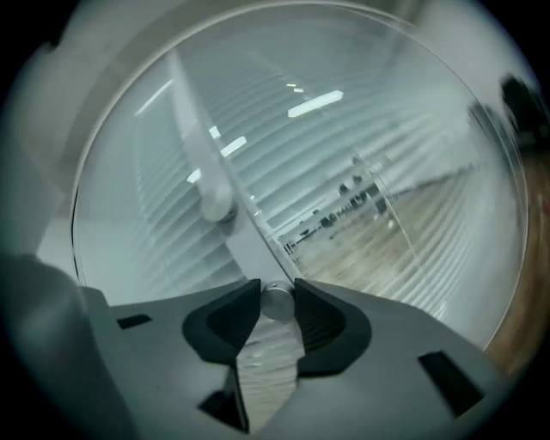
> Distance of the surface at (303, 324) from the lens? In centimeters, please.
9.1 cm.
> For this image, is the surface at (215, 216) less than 9 cm away from the camera?
No.
> The surface at (250, 269) is how far from the camera? In centimeters, please.
11.6 cm.
> How far off is the surface at (257, 310) from whoever took this picture? In centimeters, please.
10.3 cm.
> Taking depth into account, what's the distance between the surface at (250, 269) and the surface at (297, 305)? In centimeters, please.
5.4 cm.
